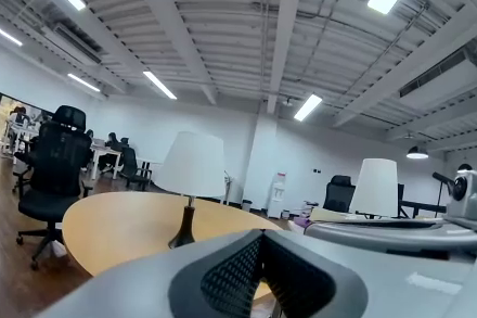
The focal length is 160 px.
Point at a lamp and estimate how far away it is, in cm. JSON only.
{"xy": [193, 166], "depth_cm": 40.8}
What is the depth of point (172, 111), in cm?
442.6
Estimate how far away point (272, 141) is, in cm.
434.0
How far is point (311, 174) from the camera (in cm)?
434.8
